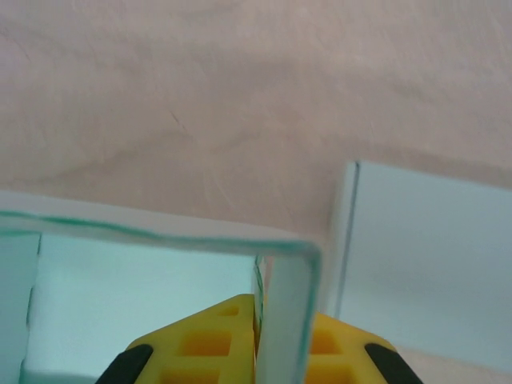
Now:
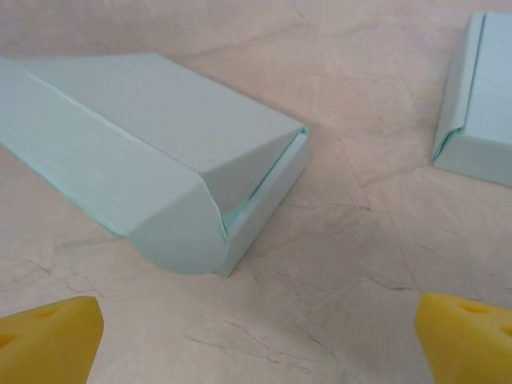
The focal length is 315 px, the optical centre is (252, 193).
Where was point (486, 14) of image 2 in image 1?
[358, 163]
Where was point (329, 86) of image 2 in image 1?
[210, 222]
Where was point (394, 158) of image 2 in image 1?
hidden
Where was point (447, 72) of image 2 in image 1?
[333, 198]
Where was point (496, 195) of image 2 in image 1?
hidden
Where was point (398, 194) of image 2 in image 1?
hidden
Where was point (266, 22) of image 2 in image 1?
[135, 129]
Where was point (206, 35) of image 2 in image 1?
[63, 150]
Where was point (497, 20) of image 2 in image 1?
[369, 173]
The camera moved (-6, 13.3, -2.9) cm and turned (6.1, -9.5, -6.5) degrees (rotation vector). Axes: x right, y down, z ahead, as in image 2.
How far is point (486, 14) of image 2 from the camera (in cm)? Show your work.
In image 1: (358, 163)
Lens distortion: small
Corrected for the turn = (358, 163) rotated by (-6.1, 9.5, 6.5) degrees = (421, 212)
Disparity in y = 212 − 14 = 198 px
Pixels from centre = 212 − 193 = 19 px
Depth = (focal length × move down − pixels from centre × move ahead) ÷ disparity = (315 × 13.3 − 19 × (-2.9)) ÷ 198 = (4189.5 − (-55.1)) ÷ 198 = 4244.6 ÷ 198 = 21.4 cm
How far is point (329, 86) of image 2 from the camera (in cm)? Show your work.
In image 1: (210, 222)
Lens distortion: small
Corrected for the turn = (210, 222) rotated by (-6.1, 9.5, 6.5) degrees = (257, 254)
Disparity in y = 254 − 86 = 168 px
Pixels from centre = 254 − 193 = 61 px
Depth = (focal length × move down − pixels from centre × move ahead) ÷ disparity = (315 × 13.3 − 61 × (-2.9)) ÷ 168 = (4189.5 − (-176.9)) ÷ 168 = 4366.4 ÷ 168 = 26.0 cm
